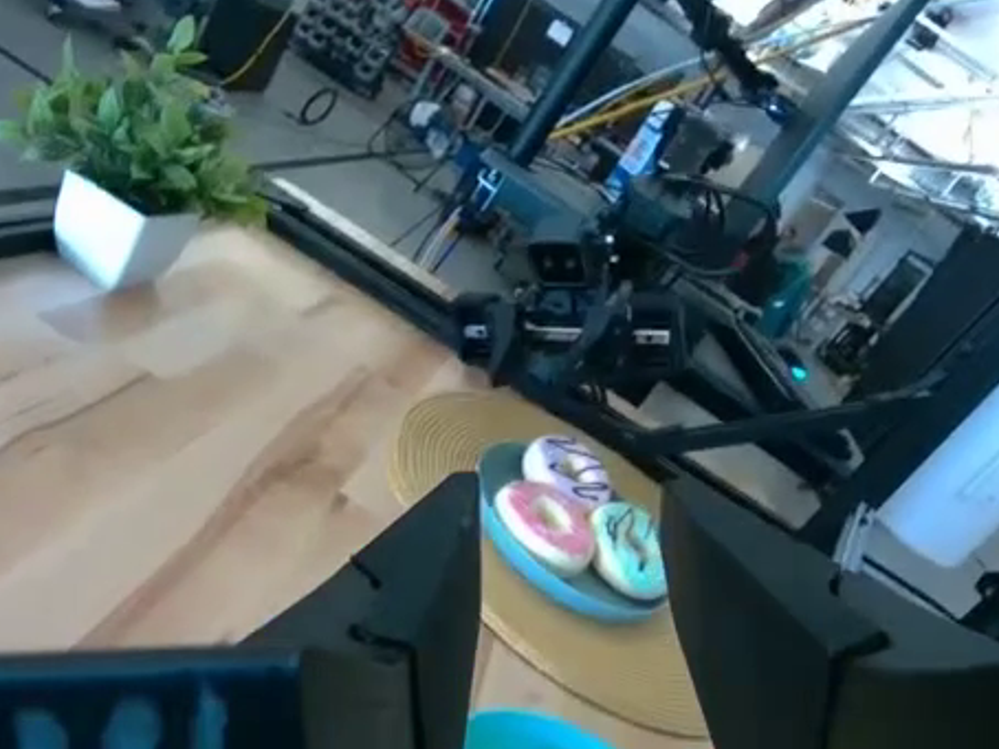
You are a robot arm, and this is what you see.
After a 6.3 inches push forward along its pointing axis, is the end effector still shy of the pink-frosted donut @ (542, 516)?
yes
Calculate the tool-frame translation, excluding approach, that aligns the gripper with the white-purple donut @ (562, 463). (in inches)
0.9 right; 7.6 down
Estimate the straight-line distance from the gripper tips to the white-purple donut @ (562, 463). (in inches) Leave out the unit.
17.7
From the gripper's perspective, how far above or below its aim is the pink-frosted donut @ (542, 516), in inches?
7.9 down
